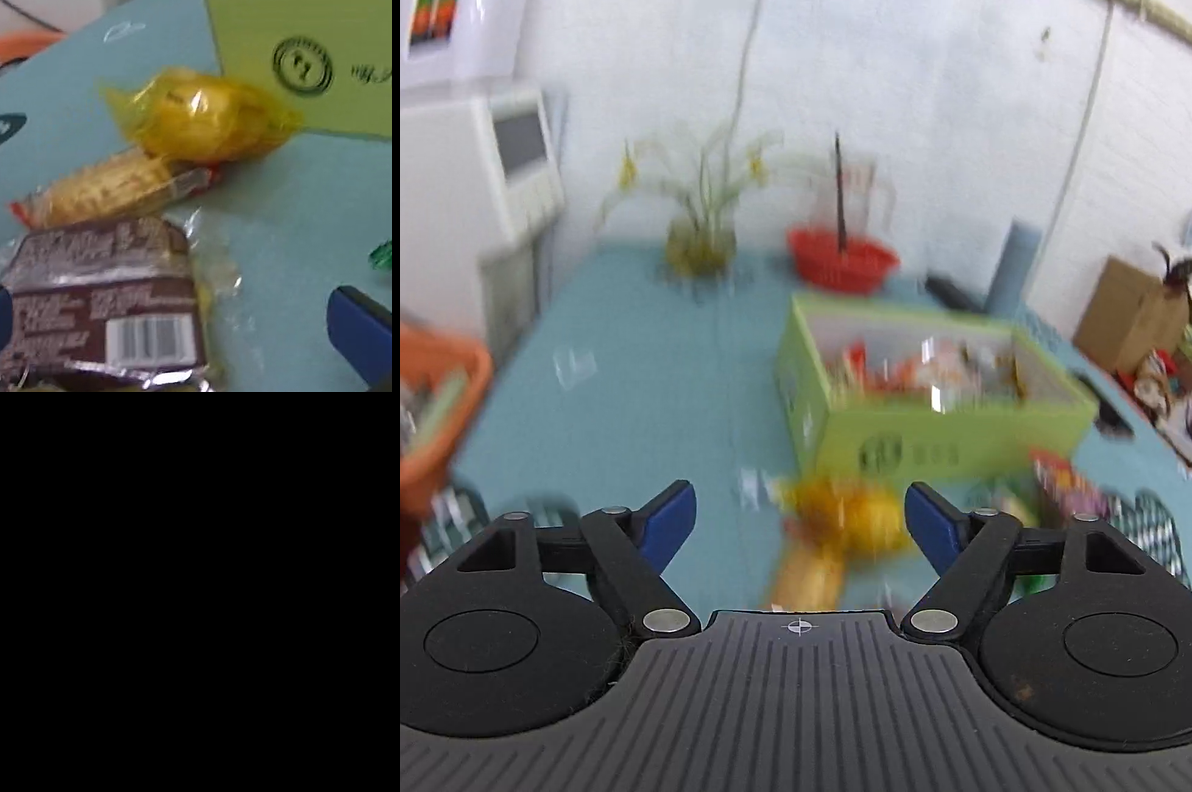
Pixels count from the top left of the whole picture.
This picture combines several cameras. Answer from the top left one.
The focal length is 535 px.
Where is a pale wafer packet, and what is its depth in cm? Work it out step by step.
Position in the image: (111, 187)
Opposite edges: (11, 205), (212, 168)
Apparent size = √((212 − 11)² + (205 − 168)²) = 204 px
True size ≈ 10.7 cm
Depth = focal length × true size / apparent size = 535 × 10.7 / 204 = 28.1 cm
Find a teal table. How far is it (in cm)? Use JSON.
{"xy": [304, 202], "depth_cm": 25.1}
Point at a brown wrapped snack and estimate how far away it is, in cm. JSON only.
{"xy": [105, 295], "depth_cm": 19.0}
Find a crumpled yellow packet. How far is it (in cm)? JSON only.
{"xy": [204, 111], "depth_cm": 23.1}
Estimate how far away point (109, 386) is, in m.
0.164
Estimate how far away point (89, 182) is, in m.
0.267
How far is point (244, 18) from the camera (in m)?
0.281
